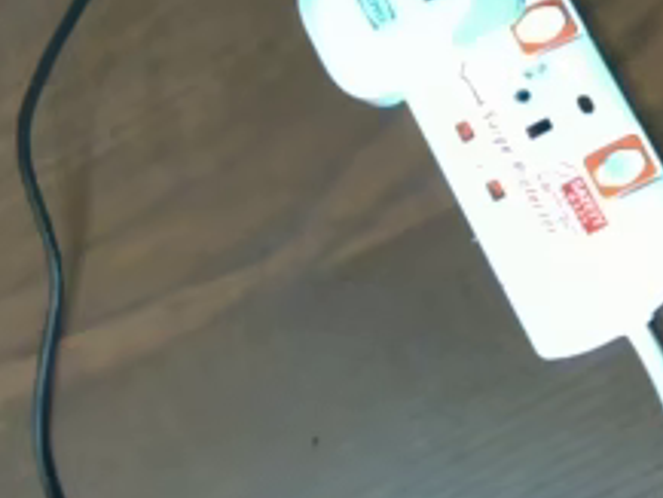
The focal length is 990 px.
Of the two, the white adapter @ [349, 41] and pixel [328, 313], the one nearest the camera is the white adapter @ [349, 41].
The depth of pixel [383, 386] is 36 cm.
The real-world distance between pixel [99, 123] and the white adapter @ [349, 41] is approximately 13 cm.
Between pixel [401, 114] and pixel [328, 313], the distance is 8 cm.
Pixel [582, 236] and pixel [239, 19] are 15 cm apart.
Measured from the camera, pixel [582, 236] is 32 cm away.
